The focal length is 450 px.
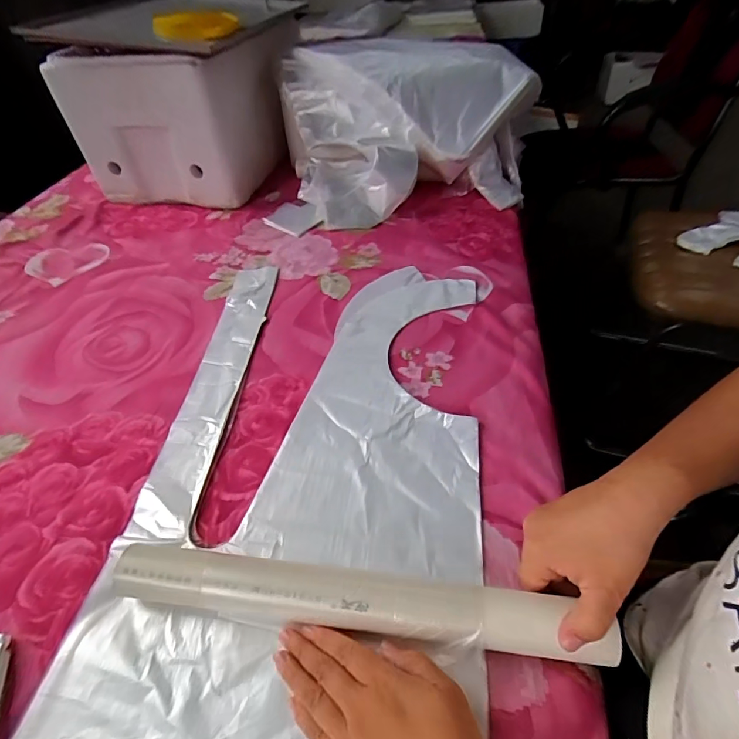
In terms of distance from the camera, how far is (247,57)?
714mm

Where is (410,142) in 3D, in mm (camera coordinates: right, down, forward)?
(69, -380, 745)

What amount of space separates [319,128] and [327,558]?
2.324 feet

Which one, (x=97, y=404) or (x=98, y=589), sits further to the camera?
(x=97, y=404)

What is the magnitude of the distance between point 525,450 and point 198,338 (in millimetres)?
412

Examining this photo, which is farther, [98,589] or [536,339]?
[536,339]

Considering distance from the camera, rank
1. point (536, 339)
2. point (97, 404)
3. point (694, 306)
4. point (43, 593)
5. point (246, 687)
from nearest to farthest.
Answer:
point (246, 687)
point (43, 593)
point (97, 404)
point (536, 339)
point (694, 306)

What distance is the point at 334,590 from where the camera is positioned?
0.322m

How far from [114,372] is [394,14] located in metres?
2.563

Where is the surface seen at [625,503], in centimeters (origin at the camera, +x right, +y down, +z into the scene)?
(17.1, 8.9, 29.7)

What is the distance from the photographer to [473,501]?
398 mm

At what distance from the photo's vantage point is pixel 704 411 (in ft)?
1.137

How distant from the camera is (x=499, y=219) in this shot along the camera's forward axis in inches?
29.59

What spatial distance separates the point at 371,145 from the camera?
754 millimetres

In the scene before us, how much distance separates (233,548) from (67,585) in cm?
13.3

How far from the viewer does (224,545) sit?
37.7 centimetres

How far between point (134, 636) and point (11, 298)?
1.785 feet

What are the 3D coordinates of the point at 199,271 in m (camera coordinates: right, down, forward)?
(-0.254, -0.146, 0.666)

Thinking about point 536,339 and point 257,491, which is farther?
point 536,339

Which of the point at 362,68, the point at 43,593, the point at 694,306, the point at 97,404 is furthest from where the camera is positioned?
the point at 694,306

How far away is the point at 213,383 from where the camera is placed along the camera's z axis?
510 millimetres

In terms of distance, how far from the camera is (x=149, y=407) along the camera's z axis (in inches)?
19.25

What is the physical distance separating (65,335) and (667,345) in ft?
4.705
